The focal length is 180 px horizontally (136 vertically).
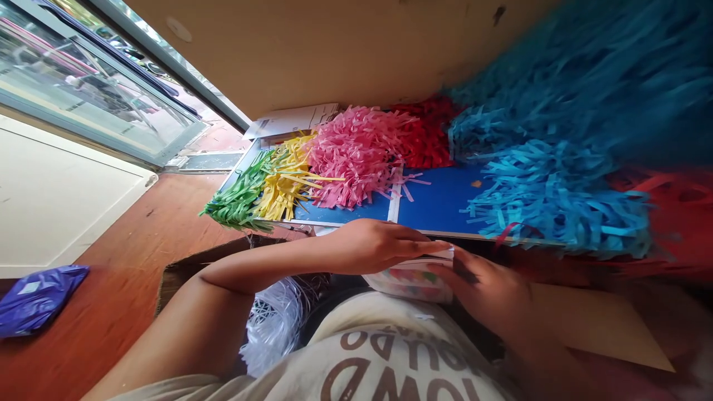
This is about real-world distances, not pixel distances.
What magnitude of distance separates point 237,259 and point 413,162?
18.02 inches

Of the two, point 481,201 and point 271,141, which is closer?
point 481,201

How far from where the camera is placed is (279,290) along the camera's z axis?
1.557ft

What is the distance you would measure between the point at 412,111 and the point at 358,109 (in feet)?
0.602

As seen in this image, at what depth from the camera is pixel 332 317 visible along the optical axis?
0.366 meters

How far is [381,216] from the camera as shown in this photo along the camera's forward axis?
41.4cm

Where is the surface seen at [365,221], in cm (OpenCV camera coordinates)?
(0.5, 3.3, 20.5)

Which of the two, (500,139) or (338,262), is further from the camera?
(500,139)

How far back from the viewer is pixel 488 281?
0.584ft

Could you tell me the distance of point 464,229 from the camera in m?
0.355

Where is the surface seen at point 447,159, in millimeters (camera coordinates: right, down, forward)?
(217, -135, 442)

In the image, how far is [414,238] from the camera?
206 mm

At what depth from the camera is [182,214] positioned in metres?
1.301

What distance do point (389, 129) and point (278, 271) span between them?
484 mm

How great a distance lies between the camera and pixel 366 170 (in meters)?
0.458

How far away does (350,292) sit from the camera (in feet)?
1.342

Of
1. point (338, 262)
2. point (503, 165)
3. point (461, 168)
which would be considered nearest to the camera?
point (338, 262)

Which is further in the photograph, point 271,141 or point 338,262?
point 271,141

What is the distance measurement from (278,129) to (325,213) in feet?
1.622

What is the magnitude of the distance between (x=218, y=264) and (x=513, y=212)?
1.696 feet

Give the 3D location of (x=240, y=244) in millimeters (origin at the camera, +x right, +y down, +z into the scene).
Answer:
(-395, 192, 575)

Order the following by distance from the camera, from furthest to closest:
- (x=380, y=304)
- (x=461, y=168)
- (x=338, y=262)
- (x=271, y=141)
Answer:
1. (x=271, y=141)
2. (x=461, y=168)
3. (x=380, y=304)
4. (x=338, y=262)

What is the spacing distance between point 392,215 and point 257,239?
0.466 meters
